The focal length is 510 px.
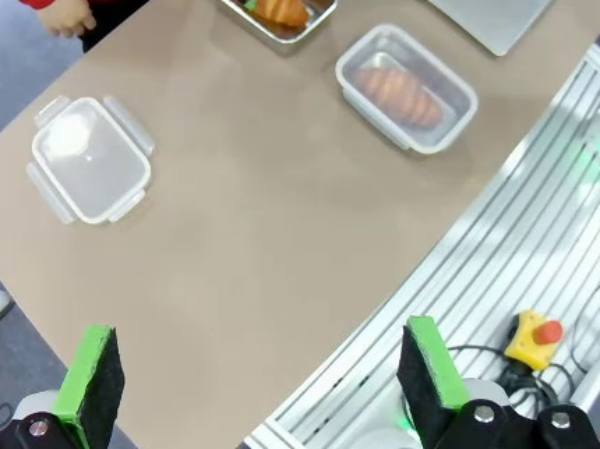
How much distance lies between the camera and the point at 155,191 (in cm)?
69.9

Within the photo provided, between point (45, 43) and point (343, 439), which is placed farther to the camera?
point (45, 43)

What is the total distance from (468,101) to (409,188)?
15.3 cm

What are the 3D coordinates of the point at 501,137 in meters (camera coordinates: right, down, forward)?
(0.314, -0.131, 0.736)

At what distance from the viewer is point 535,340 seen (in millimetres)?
741

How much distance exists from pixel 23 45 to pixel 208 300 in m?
1.63

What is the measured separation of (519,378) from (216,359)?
0.49 m

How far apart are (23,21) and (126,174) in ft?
5.05

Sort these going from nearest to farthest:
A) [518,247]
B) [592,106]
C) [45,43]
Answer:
[518,247] → [592,106] → [45,43]

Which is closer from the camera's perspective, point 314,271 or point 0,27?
point 314,271

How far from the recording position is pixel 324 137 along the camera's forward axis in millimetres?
724

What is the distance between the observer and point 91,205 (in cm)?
68.7

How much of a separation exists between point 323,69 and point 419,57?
0.15m

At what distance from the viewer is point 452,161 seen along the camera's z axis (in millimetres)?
725

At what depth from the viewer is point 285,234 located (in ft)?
2.27

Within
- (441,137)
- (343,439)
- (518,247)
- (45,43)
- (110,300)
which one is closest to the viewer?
(110,300)

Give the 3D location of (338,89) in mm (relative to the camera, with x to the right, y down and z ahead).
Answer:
(59, -201, 741)

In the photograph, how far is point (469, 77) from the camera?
755 millimetres

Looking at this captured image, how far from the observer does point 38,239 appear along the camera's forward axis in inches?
26.64

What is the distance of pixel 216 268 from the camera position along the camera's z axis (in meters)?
0.68

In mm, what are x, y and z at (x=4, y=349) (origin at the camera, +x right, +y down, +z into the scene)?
(-998, 444, 1491)

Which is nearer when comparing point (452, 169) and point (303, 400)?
point (452, 169)

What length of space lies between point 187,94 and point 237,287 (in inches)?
11.80
